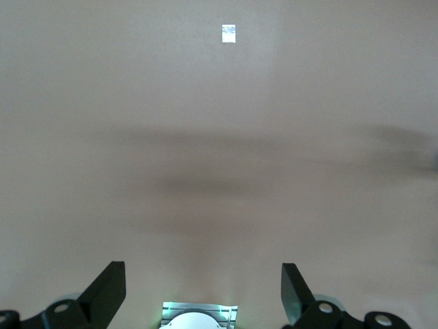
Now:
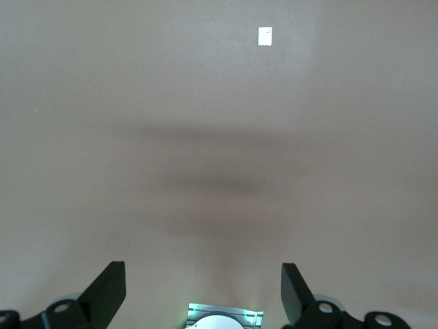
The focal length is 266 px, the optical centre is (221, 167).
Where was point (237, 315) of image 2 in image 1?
[212, 311]
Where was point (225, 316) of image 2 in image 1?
[200, 313]
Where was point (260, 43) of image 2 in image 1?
[224, 40]
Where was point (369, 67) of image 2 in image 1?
[328, 64]
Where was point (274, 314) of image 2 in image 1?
[247, 308]
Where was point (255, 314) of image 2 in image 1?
[230, 309]
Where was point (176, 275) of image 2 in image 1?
[149, 274]
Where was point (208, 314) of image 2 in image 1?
[182, 312]
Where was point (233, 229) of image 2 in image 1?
[205, 225]
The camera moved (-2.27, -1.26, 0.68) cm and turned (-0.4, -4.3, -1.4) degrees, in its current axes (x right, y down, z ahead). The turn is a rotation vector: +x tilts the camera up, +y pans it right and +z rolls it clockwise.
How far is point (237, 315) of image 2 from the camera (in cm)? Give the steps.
Same point in image 1: (212, 311)
Lens distortion: small
With the camera's turn undone = (212, 311) rotated by (0.4, 4.3, 1.4) degrees = (228, 309)
Parallax in x = 228 - 237 = -9 px, too small to triangulate
Depth: about 69.0 cm
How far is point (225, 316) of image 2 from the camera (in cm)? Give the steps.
Same point in image 1: (200, 313)
Lens distortion: small
With the camera's turn undone = (200, 313) rotated by (0.4, 4.3, 1.4) degrees = (217, 310)
Parallax in x = 217 - 225 = -8 px, too small to triangulate
Depth: about 69.3 cm
